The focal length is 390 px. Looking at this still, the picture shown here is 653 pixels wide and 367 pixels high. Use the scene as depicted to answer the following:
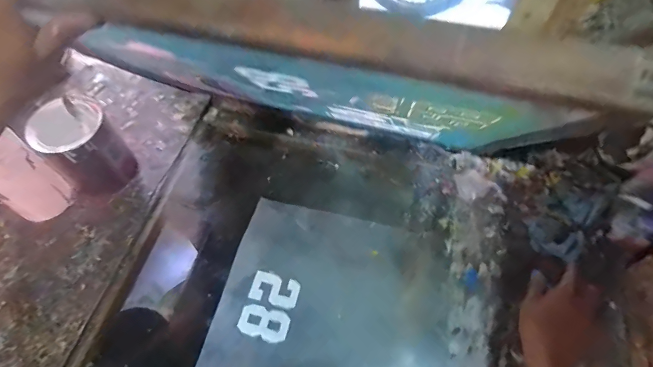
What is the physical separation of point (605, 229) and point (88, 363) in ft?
2.688

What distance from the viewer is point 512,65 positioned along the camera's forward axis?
239mm

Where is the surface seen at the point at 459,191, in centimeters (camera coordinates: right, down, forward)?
(23.7, 1.5, 69.3)

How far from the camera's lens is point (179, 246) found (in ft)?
3.189

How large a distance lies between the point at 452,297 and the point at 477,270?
0.206 ft

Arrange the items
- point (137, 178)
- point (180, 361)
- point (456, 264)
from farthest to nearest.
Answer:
point (137, 178) → point (456, 264) → point (180, 361)

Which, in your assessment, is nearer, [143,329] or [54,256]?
[143,329]

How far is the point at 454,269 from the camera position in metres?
0.618

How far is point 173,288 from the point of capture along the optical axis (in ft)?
3.202

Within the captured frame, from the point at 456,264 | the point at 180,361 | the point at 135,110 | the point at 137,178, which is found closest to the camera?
the point at 180,361

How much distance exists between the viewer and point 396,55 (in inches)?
9.77

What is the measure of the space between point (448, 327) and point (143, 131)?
2.167 feet

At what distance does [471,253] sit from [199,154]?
52.0cm

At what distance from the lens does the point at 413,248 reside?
0.637 m

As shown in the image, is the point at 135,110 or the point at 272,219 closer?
the point at 272,219

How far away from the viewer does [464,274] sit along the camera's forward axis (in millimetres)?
612

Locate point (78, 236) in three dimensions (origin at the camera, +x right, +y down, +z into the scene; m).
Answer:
(-0.415, 0.088, 0.651)

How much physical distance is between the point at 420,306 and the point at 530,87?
16.82 inches

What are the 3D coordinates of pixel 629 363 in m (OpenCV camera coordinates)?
(0.429, 0.256, 0.550)

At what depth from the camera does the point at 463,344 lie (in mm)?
556

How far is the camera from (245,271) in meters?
0.608

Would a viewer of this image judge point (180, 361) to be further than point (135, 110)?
No

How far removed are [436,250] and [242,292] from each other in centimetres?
31.6
